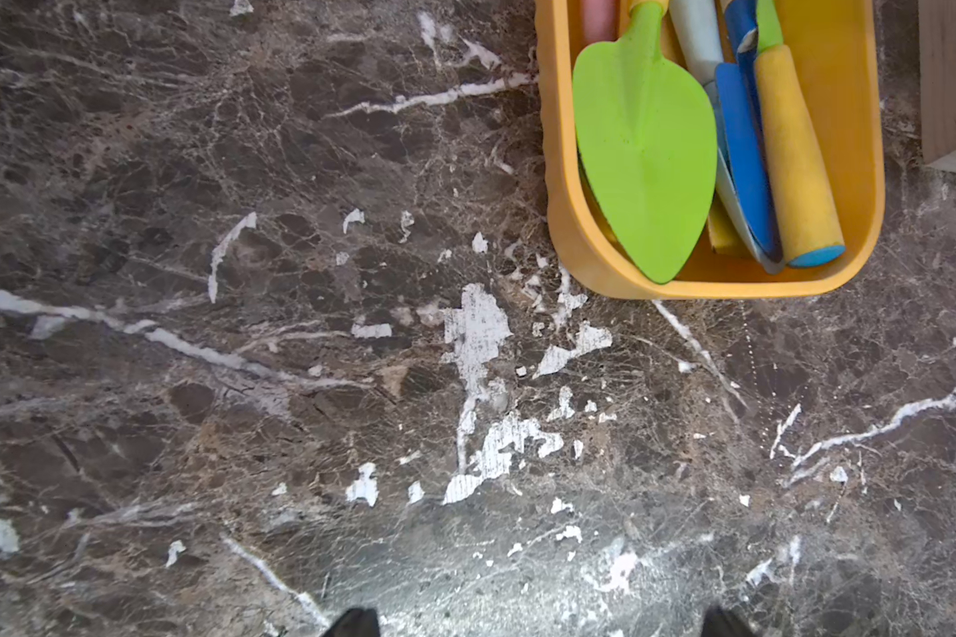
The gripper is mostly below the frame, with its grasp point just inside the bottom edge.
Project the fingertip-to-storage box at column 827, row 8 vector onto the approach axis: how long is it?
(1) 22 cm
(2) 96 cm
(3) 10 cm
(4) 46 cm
1
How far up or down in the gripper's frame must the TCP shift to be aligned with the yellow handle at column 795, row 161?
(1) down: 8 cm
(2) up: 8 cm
2
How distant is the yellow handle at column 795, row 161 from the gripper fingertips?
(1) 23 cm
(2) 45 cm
1
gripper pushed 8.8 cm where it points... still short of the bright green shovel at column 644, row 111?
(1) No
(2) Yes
2
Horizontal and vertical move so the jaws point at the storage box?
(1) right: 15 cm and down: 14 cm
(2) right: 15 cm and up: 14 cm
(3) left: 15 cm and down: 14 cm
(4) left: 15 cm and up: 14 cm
2
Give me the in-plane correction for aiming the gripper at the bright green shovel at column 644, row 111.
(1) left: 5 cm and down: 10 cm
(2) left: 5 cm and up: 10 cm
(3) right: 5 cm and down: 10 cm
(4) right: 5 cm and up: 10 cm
4
